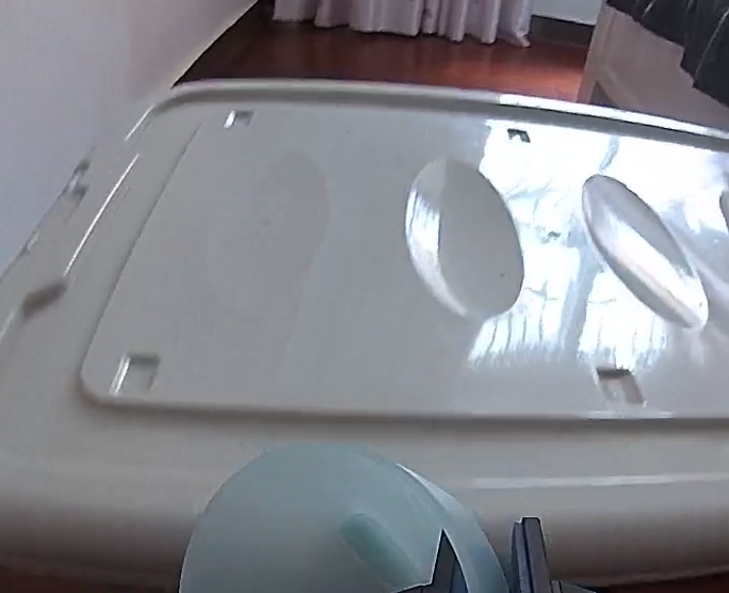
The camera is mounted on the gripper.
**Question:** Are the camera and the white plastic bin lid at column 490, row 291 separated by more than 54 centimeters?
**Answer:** No.

